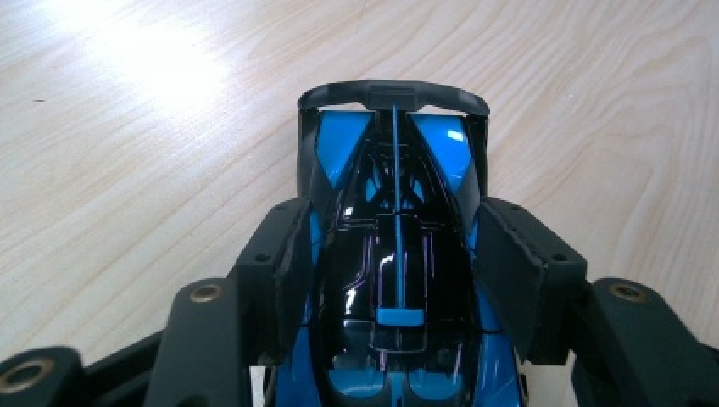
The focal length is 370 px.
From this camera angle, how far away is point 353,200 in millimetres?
98

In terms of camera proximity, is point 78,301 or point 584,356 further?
point 78,301

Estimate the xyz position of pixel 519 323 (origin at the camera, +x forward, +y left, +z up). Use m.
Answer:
(0.073, -0.032, -0.024)

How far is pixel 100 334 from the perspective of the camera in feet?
0.387

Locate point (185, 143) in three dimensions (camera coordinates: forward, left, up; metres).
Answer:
(0.162, 0.077, 0.027)

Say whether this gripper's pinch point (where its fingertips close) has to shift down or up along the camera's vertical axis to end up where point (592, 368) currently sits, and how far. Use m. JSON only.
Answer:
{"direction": "down", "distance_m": 0.020}

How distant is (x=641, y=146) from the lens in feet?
0.563

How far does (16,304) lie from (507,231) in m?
0.155

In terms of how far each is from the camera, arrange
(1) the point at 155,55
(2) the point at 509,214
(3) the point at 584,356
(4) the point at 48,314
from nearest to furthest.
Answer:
(3) the point at 584,356 < (2) the point at 509,214 < (4) the point at 48,314 < (1) the point at 155,55

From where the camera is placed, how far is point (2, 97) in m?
0.172

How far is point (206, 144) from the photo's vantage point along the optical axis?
16.1 centimetres

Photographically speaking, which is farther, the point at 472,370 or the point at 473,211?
the point at 473,211

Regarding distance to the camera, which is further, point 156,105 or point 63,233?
point 156,105

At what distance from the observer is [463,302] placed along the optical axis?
87 millimetres

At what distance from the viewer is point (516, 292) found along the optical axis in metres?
0.074

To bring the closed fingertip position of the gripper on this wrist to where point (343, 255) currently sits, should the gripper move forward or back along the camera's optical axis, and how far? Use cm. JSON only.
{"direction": "back", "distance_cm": 2.3}

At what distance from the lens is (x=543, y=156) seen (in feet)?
0.544

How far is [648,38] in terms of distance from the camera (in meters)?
0.220

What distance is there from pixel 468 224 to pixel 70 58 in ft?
0.708

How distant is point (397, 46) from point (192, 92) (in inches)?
4.38

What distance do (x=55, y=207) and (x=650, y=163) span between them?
0.253m

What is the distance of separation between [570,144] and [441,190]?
10.4cm

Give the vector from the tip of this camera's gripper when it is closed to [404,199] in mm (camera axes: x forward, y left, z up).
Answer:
(-15, -2, 9)

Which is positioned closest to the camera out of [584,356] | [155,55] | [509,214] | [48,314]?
[584,356]

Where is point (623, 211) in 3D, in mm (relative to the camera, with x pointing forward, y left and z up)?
(152, -109, -3)

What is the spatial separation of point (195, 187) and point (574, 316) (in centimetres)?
13.7

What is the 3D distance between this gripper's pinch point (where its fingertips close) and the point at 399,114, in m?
0.037
